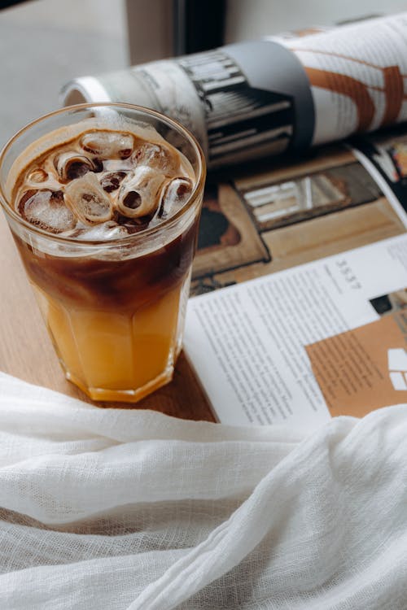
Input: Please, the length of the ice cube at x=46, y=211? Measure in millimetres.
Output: 27 mm
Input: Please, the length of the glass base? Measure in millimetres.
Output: 53 mm
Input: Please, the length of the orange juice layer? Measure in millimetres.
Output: 61 mm
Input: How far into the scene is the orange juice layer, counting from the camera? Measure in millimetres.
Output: 475 mm
